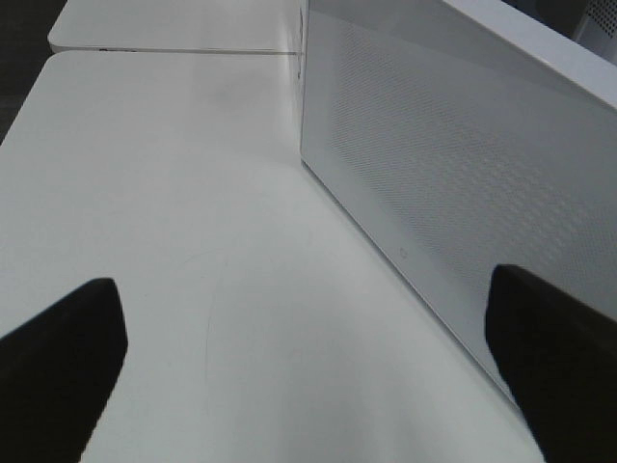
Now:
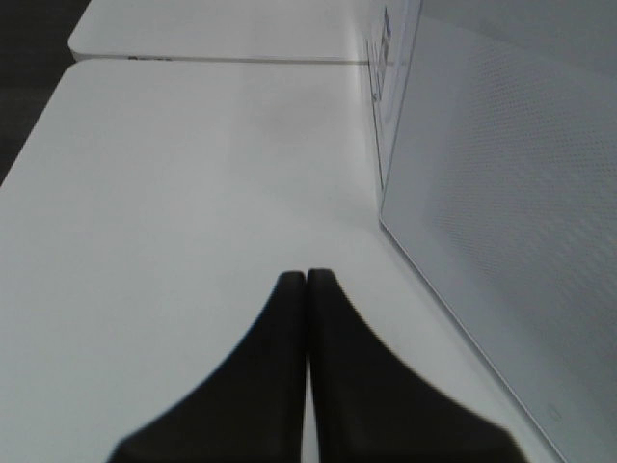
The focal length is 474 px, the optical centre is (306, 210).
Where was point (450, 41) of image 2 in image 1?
[325, 20]
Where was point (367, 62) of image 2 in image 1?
[295, 52]
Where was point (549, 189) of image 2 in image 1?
[380, 103]
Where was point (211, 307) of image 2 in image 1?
[177, 218]
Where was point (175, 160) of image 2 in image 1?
[144, 123]
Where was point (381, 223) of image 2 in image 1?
[301, 160]
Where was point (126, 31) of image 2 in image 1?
[96, 29]
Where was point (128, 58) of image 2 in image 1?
[100, 50]
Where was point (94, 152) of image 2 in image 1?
[78, 119]
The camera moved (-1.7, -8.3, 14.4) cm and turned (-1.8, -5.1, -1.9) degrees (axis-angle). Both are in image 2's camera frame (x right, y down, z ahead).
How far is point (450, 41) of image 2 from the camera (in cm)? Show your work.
Match in image 1: (325, 20)
Lens distortion: small
With the camera's turn undone = (325, 20) rotated by (1.8, 5.1, 1.9) degrees = (375, 2)
Parallax in x = 375 - 450 = -75 px
Pixels from centre = 375 - 306 = 69 px
Depth = (focal length * move right - pixels from centre * move ahead) / parallax = (474 * (-1.7) - 69 * 14.4) / (-75) = (-805.8 - 993.6) / (-75) = -1799.4 / (-75) = 24.0 cm
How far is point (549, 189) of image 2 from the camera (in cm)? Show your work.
Match in image 1: (380, 103)
Lens distortion: small
With the camera's turn undone = (380, 103) rotated by (1.8, 5.1, 1.9) degrees = (429, 88)
Parallax in x = 429 - 549 = -120 px
Pixels from centre = 429 - 306 = 123 px
Depth = (focal length * move right - pixels from centre * move ahead) / parallax = (474 * (-1.7) - 123 * 14.4) / (-120) = (-805.8 - 1771.2) / (-120) = -2577 / (-120) = 21.5 cm
